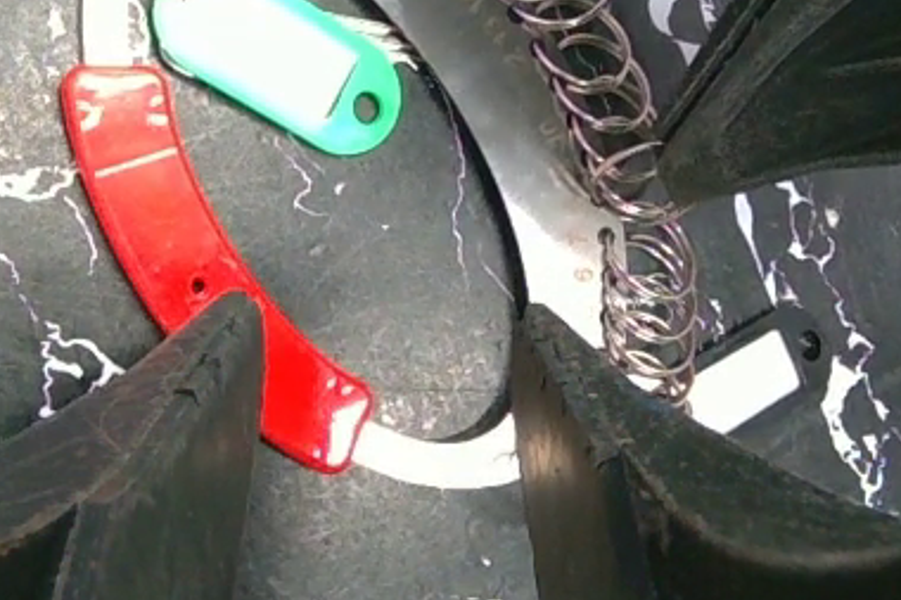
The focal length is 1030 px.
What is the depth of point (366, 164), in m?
0.192
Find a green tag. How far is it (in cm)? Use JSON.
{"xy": [245, 34], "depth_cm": 18.2}
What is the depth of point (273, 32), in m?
0.183
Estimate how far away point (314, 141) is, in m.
0.185
